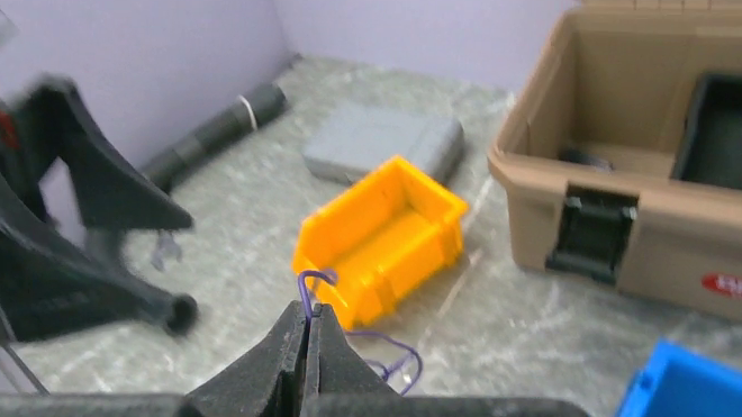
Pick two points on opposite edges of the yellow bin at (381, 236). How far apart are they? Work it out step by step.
True size ≈ 13.5 cm
Edge pixels: (345, 191), (417, 286)
Size in pixels = √((417 − 345)² + (286 − 191)²) = 119 px
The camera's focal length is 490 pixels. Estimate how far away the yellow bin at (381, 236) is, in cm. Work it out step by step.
Depth = focal length × true size / size in pixels = 490 × 13.5 / 119 = 55.6 cm
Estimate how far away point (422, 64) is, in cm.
78.2
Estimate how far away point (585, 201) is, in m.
0.376
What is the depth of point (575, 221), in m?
0.392
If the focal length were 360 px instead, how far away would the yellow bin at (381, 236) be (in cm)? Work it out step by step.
Depth = focal length × true size / size in pixels = 360 × 13.5 / 119 = 40.8 cm
